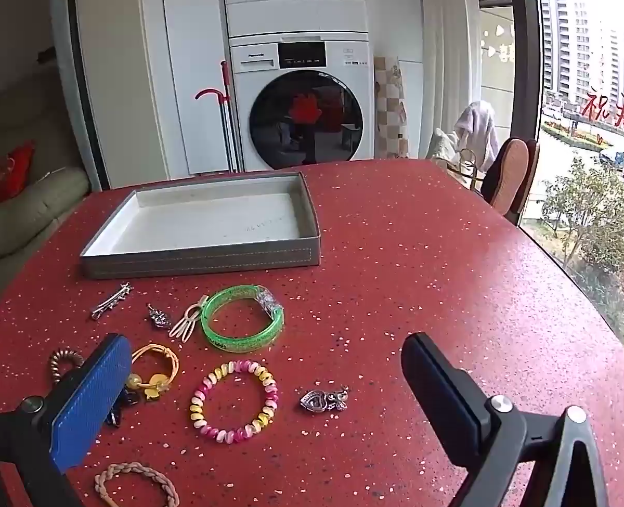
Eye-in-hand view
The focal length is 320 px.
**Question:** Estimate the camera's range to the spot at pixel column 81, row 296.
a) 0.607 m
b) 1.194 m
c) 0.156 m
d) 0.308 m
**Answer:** d)

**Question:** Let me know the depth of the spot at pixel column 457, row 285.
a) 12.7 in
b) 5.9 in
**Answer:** a)

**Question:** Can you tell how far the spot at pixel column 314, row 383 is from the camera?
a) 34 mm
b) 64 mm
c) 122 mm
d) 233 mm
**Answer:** d)

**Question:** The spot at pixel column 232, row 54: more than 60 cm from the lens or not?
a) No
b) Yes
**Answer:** b)

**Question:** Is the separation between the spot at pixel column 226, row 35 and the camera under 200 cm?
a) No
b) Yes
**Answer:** b)

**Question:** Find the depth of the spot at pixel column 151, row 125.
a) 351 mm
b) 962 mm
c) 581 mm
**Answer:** b)

